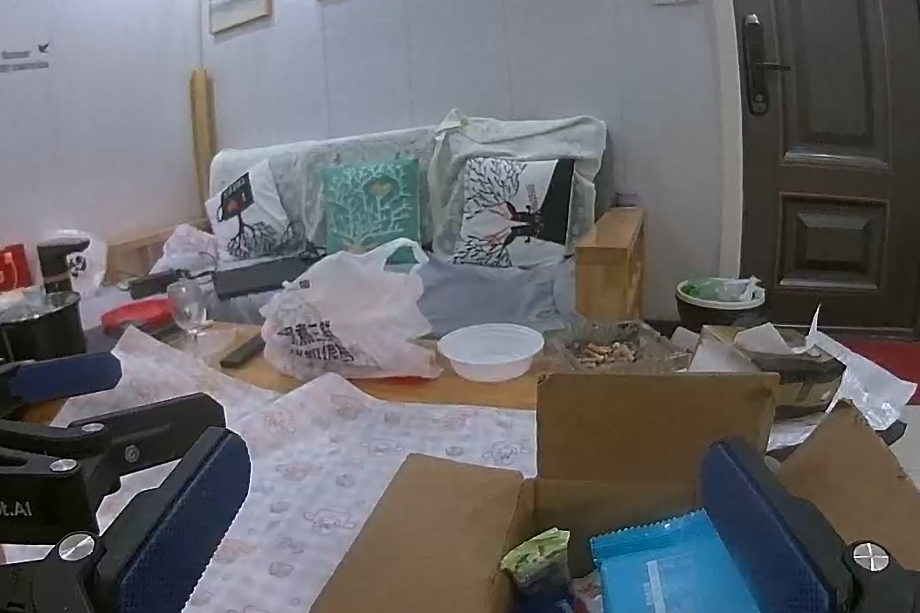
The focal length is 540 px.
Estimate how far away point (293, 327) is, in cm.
67.4
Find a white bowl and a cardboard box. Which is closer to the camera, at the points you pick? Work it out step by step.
White bowl: pixel (494, 352), depth ≈ 70.4 cm
Cardboard box: pixel (416, 604), depth ≈ 20.4 cm
Compare the depths: 20.4 < 70.4
Closer to the camera: cardboard box
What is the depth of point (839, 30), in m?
1.531
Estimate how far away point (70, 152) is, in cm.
167.4
